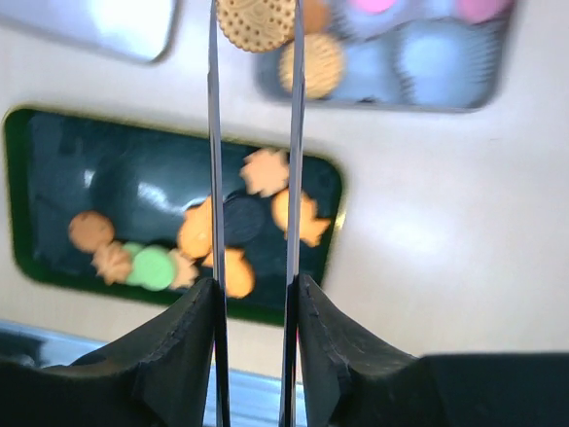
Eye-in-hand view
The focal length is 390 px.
The distance from the fingertips to the green cookie seen at (x=155, y=267) is 9.9 inches.
With respect to the fingers, the dark tray seen at (x=72, y=164) is located on the left.
The dark tray seen at (x=72, y=164) sits 14.4 inches from the camera.
